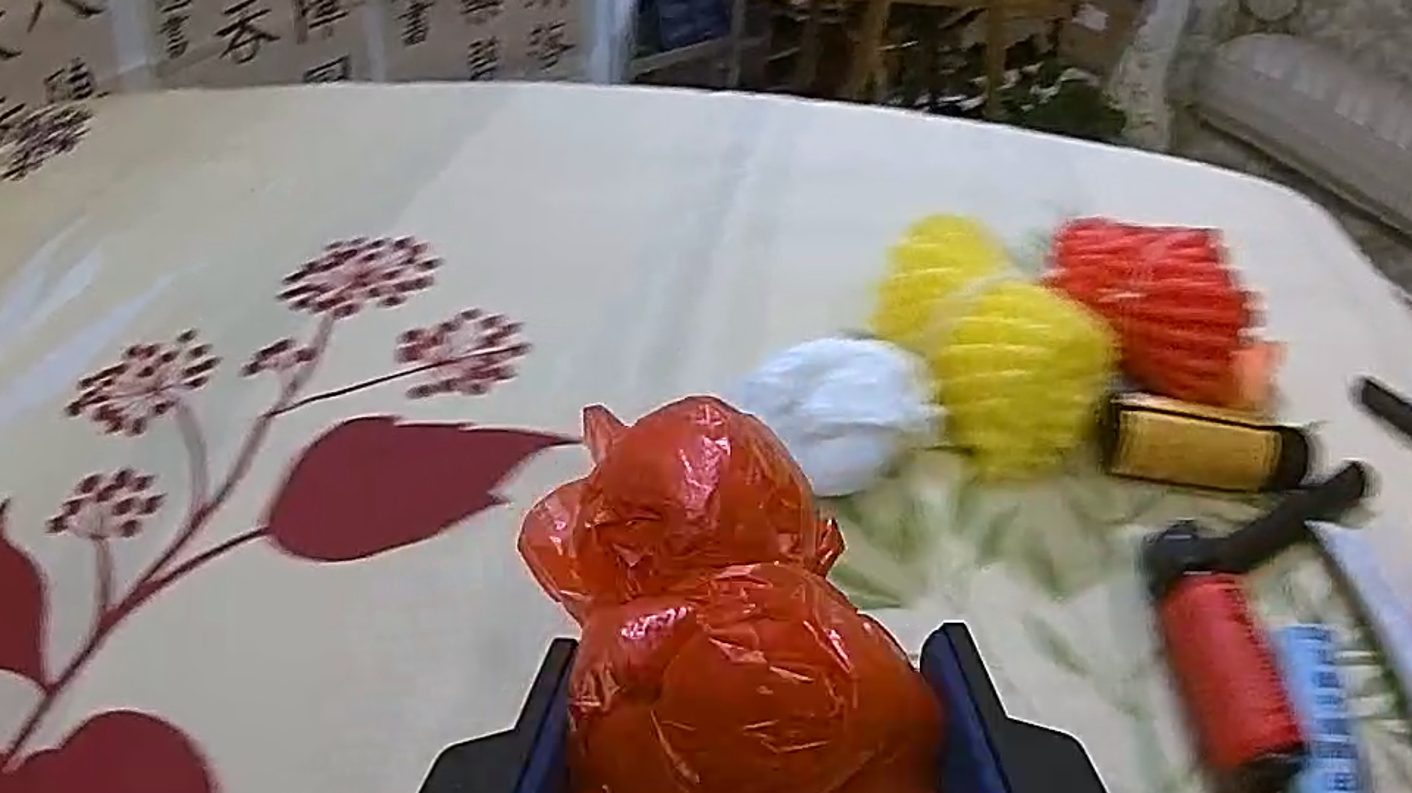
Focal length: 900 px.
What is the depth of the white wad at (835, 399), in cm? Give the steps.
Real size ≈ 3.9 cm
Endpoints: (796, 344), (887, 472)
Apparent size = sqrt((887 - 796)^2 + (472 - 344)^2) = 157 px
Depth = focal length * real size / apparent size = 900 * 3.9 / 157 = 22.4 cm
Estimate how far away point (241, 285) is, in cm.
29.0
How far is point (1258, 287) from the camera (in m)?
0.347
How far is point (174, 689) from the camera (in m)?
0.170
